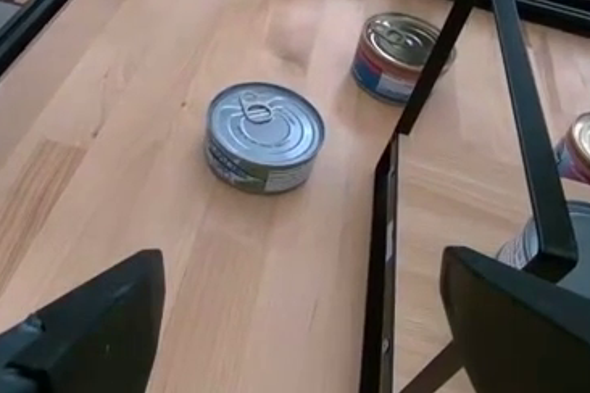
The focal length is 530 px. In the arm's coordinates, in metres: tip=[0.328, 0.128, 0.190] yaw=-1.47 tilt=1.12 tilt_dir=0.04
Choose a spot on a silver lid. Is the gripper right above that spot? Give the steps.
Silver lid: pixel (265, 124)
Where the gripper would land: below the picture
Offset right in the picture ≈ 0.016 m
Offset up in the picture ≈ 0.228 m
Picture right, in the arm's axes = (cos(yaw), sin(yaw)) = (cos(-1.47), sin(-1.47)) = (0.101, -0.995)
Picture up, in the arm's axes = (-sin(yaw), cos(yaw)) = (0.995, 0.101)
Move = offset right * picture right + offset up * picture up = 0.016 * (0.101, -0.995) + 0.228 * (0.995, 0.101) = (0.228, 0.007) m
Target = tip + move = (0.328, 0.128) + (0.228, 0.007) = (0.556, 0.135) m
Length of the move = sqrt(0.228^2 + 0.007^2) = 0.228 m
Lined up (within 0.02 m)? 0.228 >= 0.02, so no
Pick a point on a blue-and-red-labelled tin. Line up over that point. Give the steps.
Blue-and-red-labelled tin: pixel (398, 36)
Where the gripper would land: below the picture
Offset right in the picture ≈ 0.133 m
Offset up in the picture ≈ 0.351 m
Picture right, in the arm's axes = (cos(yaw), sin(yaw)) = (cos(-1.47), sin(-1.47)) = (0.101, -0.995)
Picture up, in the arm's axes = (-sin(yaw), cos(yaw)) = (0.995, 0.101)
Move = offset right * picture right + offset up * picture up = 0.133 * (0.101, -0.995) + 0.351 * (0.995, 0.101) = (0.363, -0.097) m
Target = tip + move = (0.328, 0.128) + (0.363, -0.097) = (0.691, 0.031) m
Length of the move = sqrt(0.363^2 + (-0.097)^2) = 0.376 m
Lined up before the move (within 0.02 m)? 0.376 >= 0.02, so no
